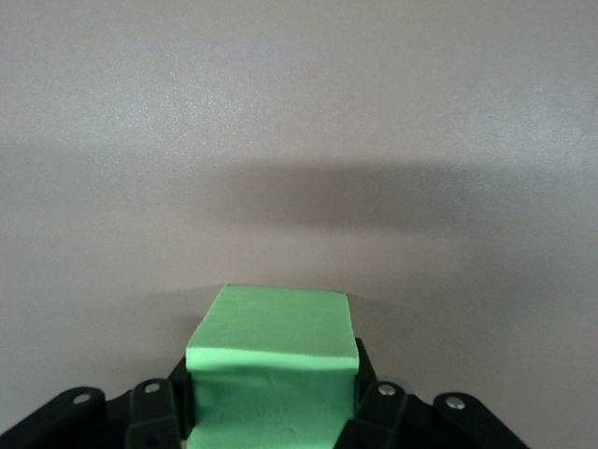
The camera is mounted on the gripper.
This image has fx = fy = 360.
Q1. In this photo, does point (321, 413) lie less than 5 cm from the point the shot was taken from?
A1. no

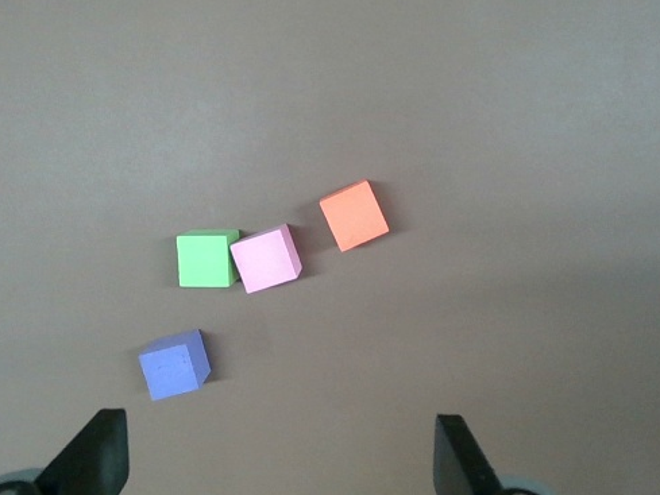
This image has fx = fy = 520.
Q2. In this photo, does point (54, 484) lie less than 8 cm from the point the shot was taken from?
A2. no

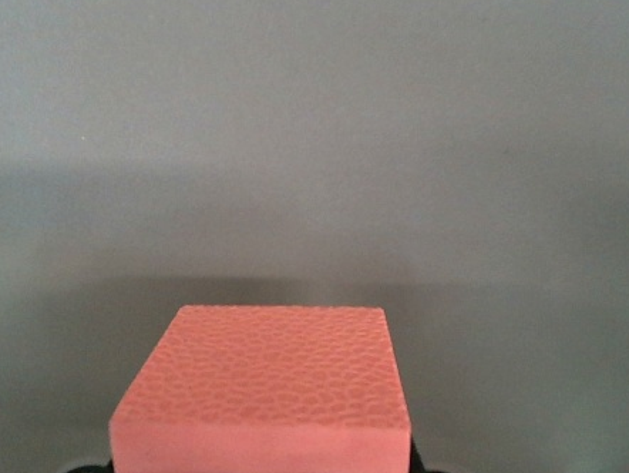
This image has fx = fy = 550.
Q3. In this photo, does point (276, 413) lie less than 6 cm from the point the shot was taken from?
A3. no

